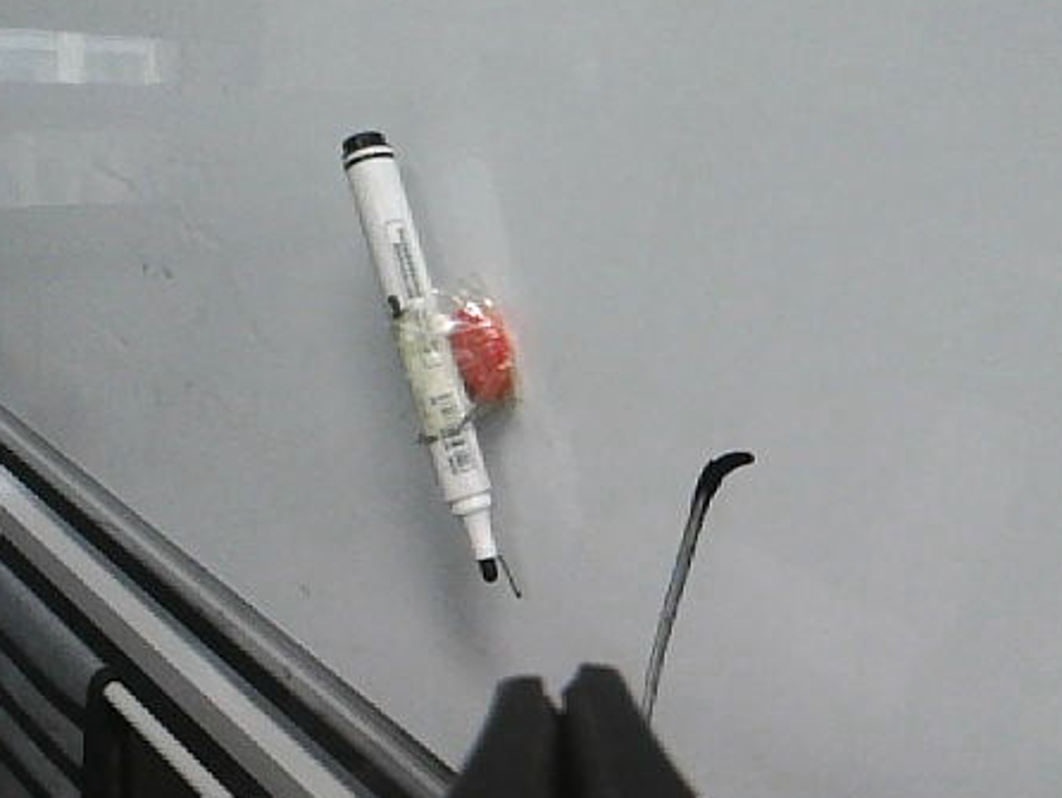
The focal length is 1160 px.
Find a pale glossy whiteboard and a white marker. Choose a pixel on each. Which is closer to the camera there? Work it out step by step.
Pale glossy whiteboard: at (908, 198), depth ≈ 25.1 cm
White marker: at (444, 406), depth ≈ 33.8 cm
Compare the depths: 25.1 < 33.8
Closer to the camera: pale glossy whiteboard
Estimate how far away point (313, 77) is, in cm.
38.7
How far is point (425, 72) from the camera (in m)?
0.350
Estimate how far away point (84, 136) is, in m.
0.502
